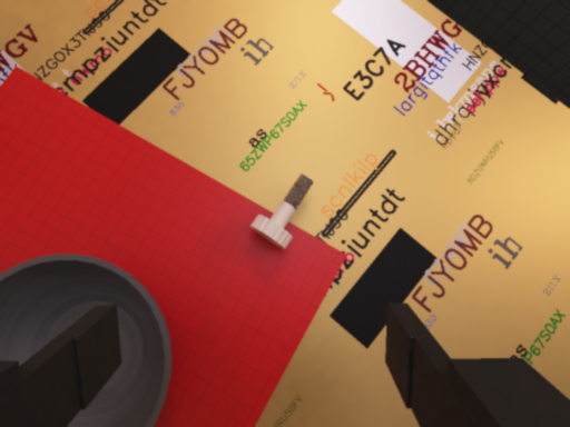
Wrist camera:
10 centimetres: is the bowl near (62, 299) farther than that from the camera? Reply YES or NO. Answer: YES
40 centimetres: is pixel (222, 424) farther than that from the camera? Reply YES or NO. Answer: NO
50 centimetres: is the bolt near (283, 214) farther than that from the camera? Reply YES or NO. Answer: NO
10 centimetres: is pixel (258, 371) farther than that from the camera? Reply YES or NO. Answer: YES
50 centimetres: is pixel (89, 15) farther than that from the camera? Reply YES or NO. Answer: NO
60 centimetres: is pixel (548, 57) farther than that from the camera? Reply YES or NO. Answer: NO
